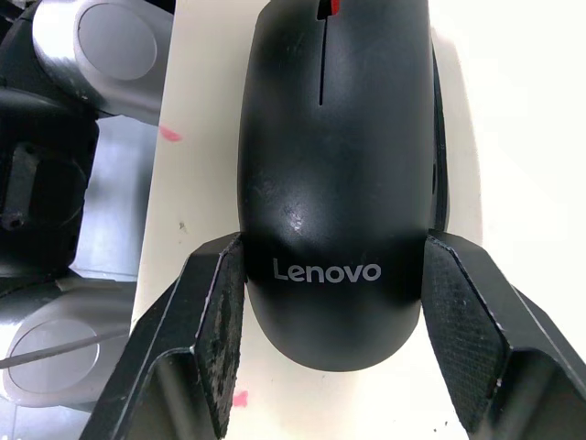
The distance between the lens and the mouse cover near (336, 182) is 8.5 cm.
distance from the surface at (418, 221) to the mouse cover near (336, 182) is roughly 2.3 cm
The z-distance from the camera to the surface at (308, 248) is 8.6 cm.
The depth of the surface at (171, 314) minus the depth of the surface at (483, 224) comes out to -6.0 cm.
